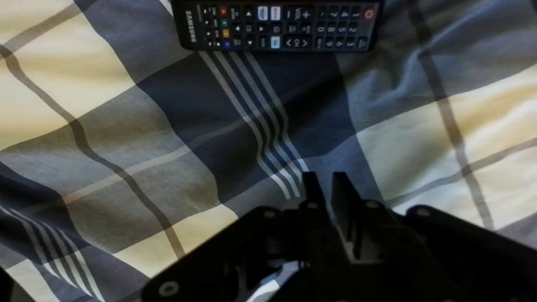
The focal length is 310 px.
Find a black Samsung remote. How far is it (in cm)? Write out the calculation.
Pixel: (245, 25)
Endpoints: (176, 26), (376, 26)
Apparent size = 376 − 176 = 200 px
True size ≈ 16.3 cm
Distance = focal length × true size ÷ apparent size = 310 × 16.3 ÷ 200 = 25.3 cm
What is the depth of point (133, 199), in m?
0.330
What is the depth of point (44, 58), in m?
0.270
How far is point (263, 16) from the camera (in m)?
0.245
